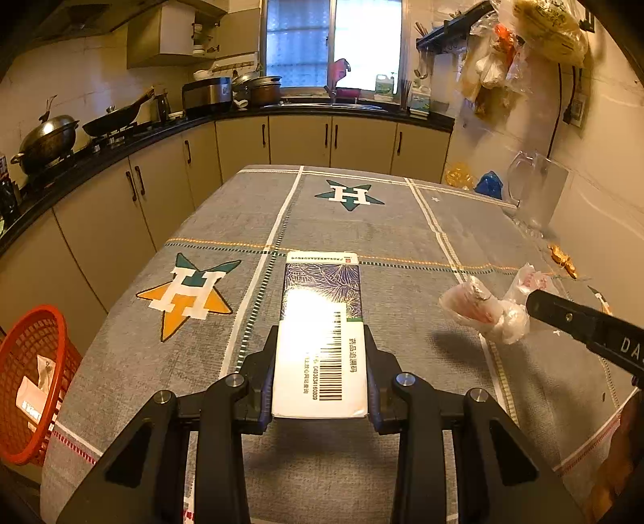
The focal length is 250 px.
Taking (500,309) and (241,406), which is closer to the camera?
(241,406)

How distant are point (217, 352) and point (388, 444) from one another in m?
0.13

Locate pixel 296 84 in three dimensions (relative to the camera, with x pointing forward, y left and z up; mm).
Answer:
(1621, 194, 1503)

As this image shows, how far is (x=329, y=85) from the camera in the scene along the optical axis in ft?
4.93

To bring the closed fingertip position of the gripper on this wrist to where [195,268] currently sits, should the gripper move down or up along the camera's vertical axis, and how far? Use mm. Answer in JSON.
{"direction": "up", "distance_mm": 34}

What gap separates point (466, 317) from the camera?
0.469 ft

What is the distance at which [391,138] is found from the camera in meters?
1.24

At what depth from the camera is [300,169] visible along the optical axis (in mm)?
461

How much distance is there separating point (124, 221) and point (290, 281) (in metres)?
0.99

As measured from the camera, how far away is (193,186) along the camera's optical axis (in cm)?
119.7

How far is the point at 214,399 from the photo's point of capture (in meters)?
0.07

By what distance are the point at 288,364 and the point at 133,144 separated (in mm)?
1066

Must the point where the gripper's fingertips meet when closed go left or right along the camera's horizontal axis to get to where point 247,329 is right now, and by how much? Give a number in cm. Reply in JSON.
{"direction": "left", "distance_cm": 5.5}

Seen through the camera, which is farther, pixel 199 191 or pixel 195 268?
pixel 199 191

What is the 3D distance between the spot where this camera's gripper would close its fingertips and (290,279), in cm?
3.8

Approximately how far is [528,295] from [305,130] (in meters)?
1.42

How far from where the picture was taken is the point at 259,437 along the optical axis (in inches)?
4.66

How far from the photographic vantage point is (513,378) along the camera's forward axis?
0.14m

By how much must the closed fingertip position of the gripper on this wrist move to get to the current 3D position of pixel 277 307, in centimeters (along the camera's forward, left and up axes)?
(6.9, 3.5, 0.2)

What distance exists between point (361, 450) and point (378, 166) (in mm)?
1464

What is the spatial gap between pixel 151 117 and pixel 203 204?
1.59 metres

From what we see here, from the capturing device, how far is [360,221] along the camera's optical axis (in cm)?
31.6

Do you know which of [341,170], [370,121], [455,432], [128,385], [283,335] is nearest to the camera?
[455,432]

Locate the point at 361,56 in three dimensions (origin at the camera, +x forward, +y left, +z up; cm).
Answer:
(136.9, -31.7, 162.6)

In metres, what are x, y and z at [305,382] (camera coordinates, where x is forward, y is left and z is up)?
(0.083, 0.005, -0.041)

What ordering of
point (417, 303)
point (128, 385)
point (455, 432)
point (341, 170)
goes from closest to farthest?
point (455, 432)
point (128, 385)
point (417, 303)
point (341, 170)

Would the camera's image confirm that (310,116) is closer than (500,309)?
No
